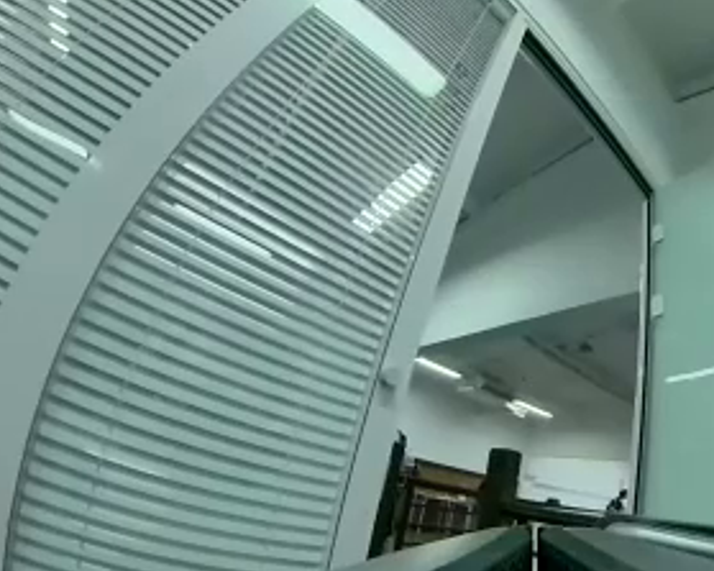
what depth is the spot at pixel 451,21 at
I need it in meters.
0.888 m
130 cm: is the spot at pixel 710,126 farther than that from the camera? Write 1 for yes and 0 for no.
1
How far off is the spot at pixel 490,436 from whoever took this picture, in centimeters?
458.3 cm
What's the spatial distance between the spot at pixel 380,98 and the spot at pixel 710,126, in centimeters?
232.2 cm
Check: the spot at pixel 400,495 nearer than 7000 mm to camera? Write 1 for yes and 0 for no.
1
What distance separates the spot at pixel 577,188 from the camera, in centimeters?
246.1 cm
